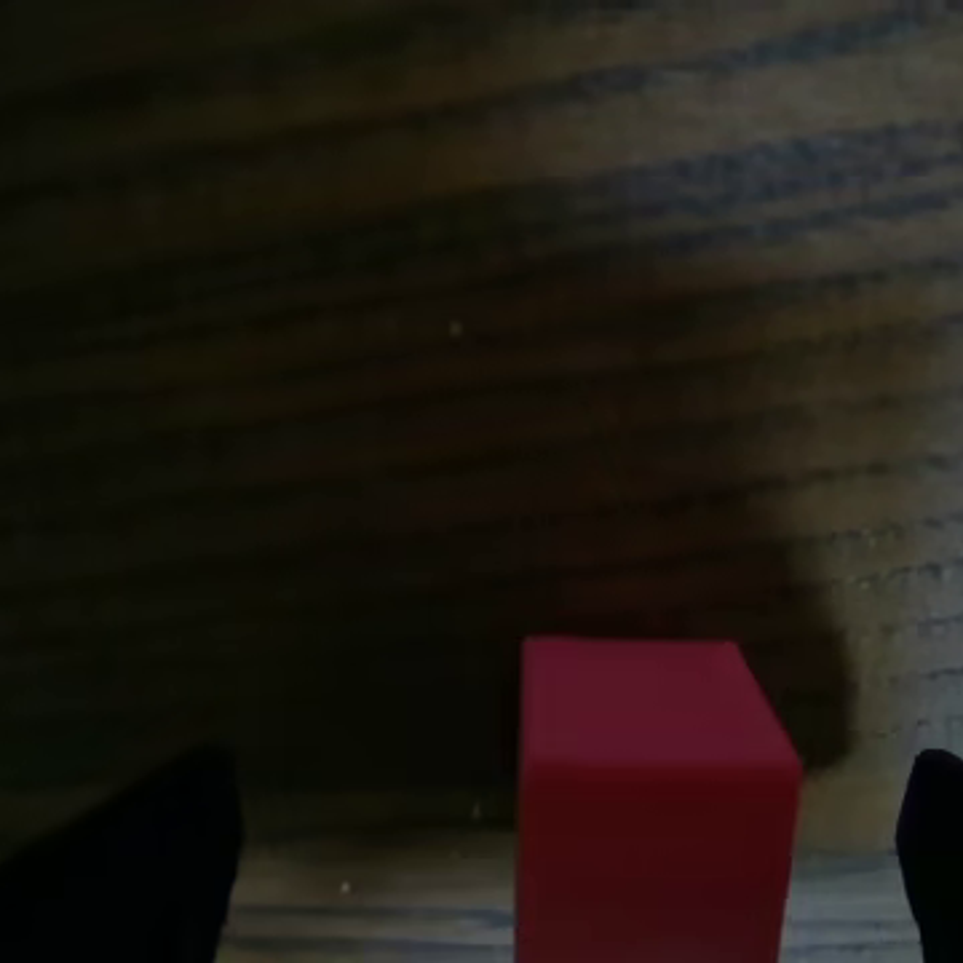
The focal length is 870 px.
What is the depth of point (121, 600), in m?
0.10
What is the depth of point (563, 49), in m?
0.09
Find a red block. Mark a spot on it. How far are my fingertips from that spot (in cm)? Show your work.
Where the fingertips would meet: pixel (563, 803), depth ≈ 9.7 cm
Red block: pixel (659, 761), depth ≈ 7.8 cm
Forward = object depth − fingertip depth = 7.8 − 9.7 = -1.9 cm
Right of the fingertips ≈ 0.9 cm
Down from the fingertips ≈ -1.1 cm
Total distance = √(forward² + right² + down²) = √((-1.9)² + 0.9² + (-1.1)²) = 2.4 cm
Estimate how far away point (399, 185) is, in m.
0.09
